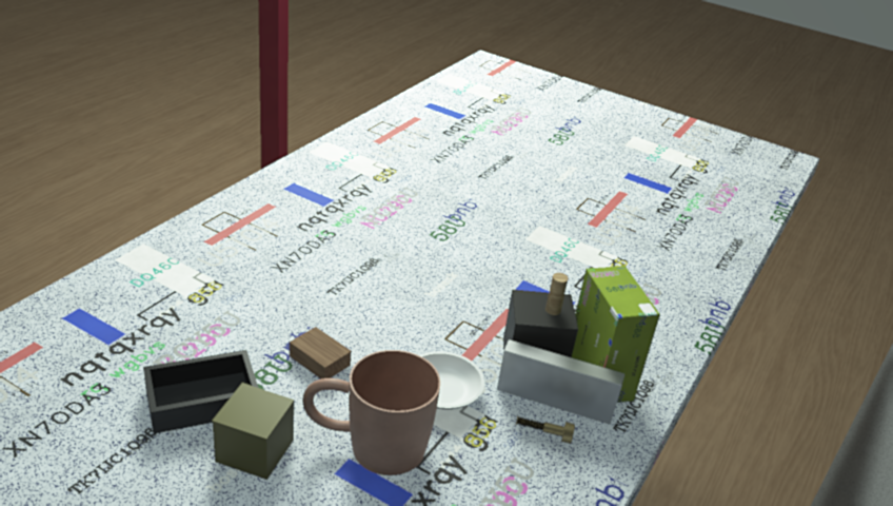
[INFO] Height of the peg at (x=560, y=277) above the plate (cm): 4.1 centimeters
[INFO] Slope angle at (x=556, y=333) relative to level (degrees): 89°
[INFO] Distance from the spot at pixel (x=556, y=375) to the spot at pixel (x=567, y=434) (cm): 5.8 centimeters
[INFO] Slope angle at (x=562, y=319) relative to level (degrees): 1°
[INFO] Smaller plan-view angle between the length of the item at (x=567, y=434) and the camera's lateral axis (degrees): 13°
